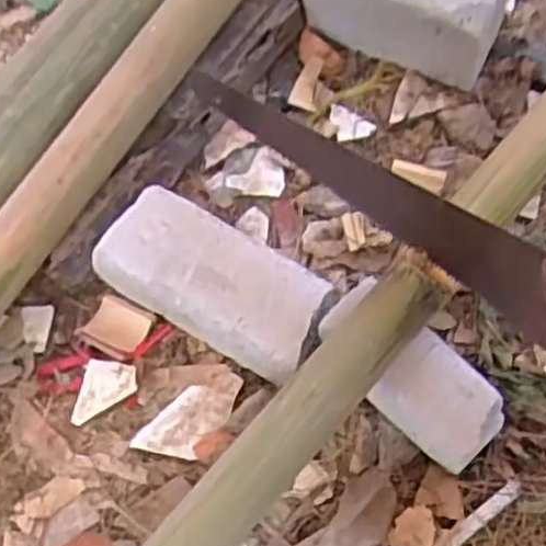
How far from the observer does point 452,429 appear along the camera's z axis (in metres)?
0.641

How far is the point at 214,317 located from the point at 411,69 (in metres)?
0.368

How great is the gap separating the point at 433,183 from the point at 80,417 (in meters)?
0.432

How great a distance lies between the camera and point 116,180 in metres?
0.804

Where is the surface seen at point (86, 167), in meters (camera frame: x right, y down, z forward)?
(-0.167, -0.092, 0.780)

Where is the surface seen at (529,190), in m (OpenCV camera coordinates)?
(0.225, -0.072, 0.684)

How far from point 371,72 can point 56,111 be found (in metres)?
0.335

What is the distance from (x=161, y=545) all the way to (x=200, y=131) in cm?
42.8

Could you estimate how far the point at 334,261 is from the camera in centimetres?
82.4

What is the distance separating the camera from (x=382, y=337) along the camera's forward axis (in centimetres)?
62.5

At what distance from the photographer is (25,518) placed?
2.424 ft

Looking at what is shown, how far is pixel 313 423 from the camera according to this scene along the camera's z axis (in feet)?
2.012

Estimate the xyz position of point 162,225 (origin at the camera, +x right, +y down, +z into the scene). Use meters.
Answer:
(-0.099, -0.040, 0.772)

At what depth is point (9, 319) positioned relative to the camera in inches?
32.60

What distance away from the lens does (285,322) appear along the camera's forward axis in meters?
0.728

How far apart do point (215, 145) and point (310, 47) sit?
0.154 meters

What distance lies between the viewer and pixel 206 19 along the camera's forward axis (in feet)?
2.777

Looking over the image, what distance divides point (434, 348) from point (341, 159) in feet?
0.590
